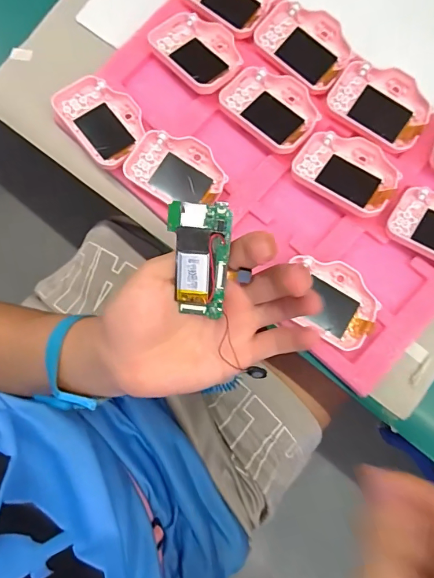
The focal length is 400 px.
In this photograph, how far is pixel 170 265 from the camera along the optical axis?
258 mm

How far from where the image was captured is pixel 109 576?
0.27m

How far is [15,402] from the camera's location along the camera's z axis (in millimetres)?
354

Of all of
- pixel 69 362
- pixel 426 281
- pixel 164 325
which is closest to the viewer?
pixel 164 325

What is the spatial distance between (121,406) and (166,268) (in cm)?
22.9

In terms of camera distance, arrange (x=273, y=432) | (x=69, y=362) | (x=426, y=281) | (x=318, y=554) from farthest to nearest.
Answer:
(x=318, y=554) → (x=273, y=432) → (x=426, y=281) → (x=69, y=362)

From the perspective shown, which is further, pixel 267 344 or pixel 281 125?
pixel 281 125

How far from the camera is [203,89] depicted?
35.7 cm

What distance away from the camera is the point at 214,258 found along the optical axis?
0.808ft

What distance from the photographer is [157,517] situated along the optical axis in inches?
15.95

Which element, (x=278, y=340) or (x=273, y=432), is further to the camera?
(x=273, y=432)

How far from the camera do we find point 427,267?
342 mm

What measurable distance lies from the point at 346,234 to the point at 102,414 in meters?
0.29

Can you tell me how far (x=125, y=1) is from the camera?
1.377 feet

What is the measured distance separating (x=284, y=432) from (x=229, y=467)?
0.07 m

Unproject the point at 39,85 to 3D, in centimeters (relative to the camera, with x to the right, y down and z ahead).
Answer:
(-17.3, -19.9, 39.6)

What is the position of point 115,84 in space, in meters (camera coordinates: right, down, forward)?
(-0.095, -0.192, 0.379)

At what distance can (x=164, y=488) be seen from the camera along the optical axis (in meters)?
0.42

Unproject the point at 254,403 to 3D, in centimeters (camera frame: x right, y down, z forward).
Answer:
(4.4, 13.3, 47.3)

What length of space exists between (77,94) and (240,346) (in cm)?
27.4

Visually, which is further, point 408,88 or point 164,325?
point 408,88

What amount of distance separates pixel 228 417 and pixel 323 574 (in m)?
0.93

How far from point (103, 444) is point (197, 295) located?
21.9 cm
